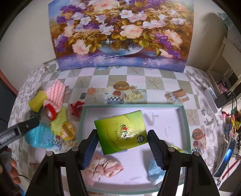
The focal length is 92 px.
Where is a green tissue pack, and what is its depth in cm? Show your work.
Position in the image: (121, 132)
Opposite edges: (98, 138), (145, 126)
Size in pixels = √((145 − 98)² + (138 − 126)²) = 49 px
True size ≈ 6.0 cm
Distance from the camera = focal length × true size ÷ size in pixels = 92 × 6.0 ÷ 49 = 11.3 cm
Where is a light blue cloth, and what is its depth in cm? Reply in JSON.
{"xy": [155, 173], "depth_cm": 16.5}
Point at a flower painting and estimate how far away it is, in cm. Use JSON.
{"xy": [120, 34], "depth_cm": 25.6}
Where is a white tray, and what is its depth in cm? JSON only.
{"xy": [185, 120], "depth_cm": 22.1}
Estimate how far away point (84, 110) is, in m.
0.242
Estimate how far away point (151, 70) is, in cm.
33.5
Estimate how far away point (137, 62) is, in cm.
33.4
